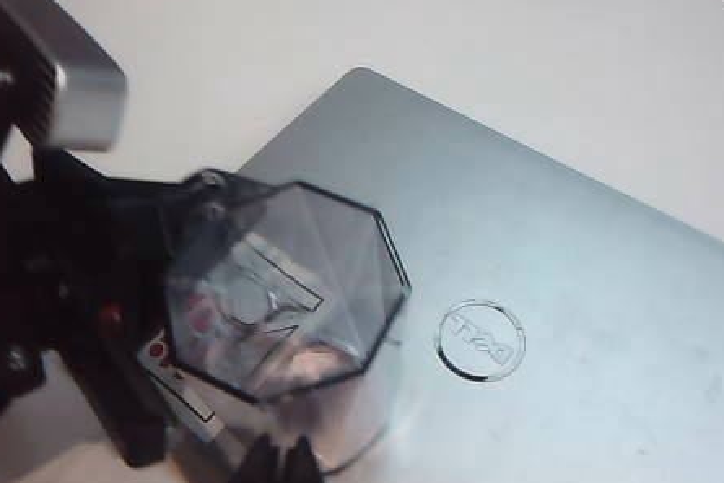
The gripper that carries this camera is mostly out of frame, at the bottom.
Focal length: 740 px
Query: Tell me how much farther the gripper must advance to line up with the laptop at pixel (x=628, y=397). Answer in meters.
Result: 0.161 m
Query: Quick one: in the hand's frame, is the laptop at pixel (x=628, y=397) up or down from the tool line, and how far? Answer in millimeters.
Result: down by 162 mm
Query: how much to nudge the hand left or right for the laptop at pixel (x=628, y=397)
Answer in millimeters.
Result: right by 122 mm
